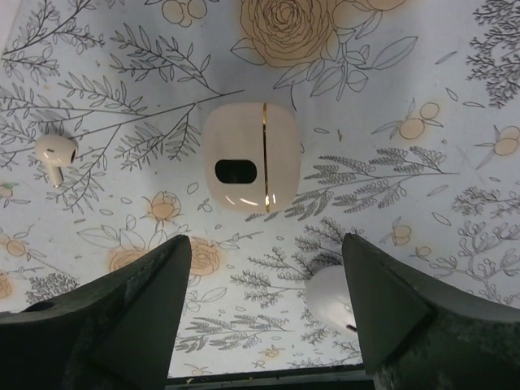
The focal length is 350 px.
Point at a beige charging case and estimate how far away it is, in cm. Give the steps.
Position in the image: (251, 136)
Edge pixels: (251, 103), (251, 212)
Size in the image = 212 - 103 = 109 px
True size ≈ 5.0 cm
Distance = focal length × true size / size in the image = 350 × 5.0 / 109 = 16.1 cm
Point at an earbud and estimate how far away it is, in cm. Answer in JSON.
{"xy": [55, 148], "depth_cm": 17.0}
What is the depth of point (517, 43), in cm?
14.7
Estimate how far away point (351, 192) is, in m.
0.19
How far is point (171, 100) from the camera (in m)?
0.17
